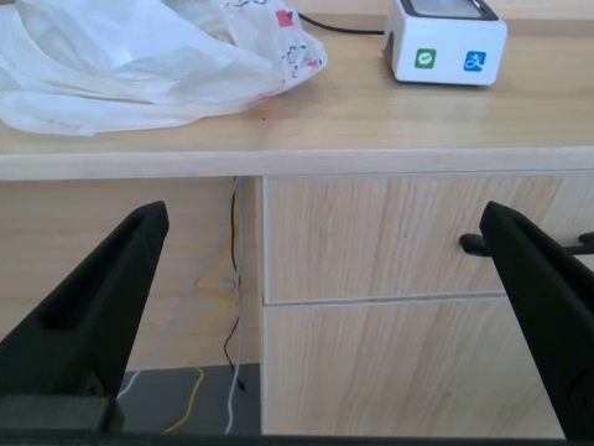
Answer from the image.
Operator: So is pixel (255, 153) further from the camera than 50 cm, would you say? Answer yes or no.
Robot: No
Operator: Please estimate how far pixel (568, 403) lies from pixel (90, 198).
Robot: Approximately 89.0 cm
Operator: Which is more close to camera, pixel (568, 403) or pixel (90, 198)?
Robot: Pixel (568, 403)
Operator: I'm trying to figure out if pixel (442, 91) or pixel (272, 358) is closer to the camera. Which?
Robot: Pixel (442, 91)
